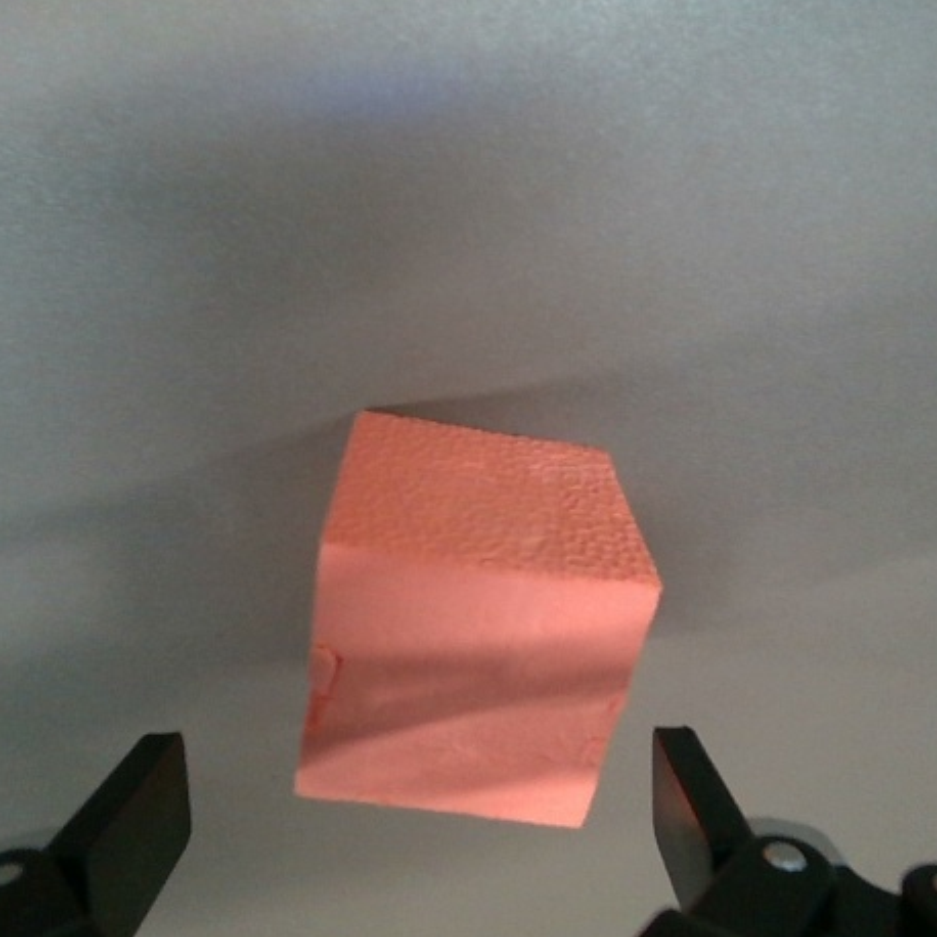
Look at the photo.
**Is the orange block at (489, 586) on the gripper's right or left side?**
Right.

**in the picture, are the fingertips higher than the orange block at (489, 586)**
No.

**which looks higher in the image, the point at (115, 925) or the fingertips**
The fingertips.

